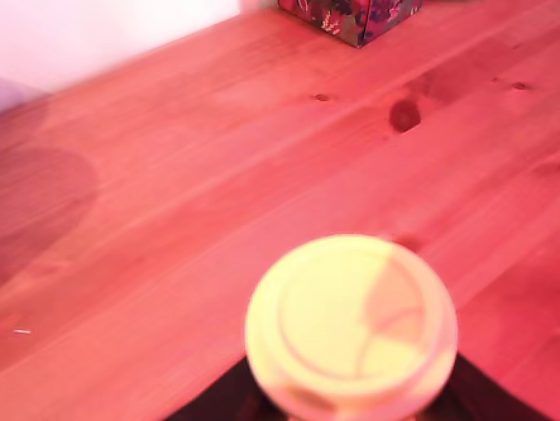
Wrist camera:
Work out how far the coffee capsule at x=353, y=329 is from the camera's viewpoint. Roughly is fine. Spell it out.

Nine centimetres.

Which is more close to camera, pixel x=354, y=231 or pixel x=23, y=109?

Pixel x=354, y=231.

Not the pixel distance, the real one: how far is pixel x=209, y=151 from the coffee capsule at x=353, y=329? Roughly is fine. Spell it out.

Thirty-nine centimetres.

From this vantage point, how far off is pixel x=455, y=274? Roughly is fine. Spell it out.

Thirty-seven centimetres.

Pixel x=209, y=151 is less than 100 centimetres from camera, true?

Yes.

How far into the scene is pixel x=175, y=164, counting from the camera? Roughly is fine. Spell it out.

Forty-six centimetres.

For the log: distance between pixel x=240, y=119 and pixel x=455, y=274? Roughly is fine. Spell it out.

Twenty-three centimetres.

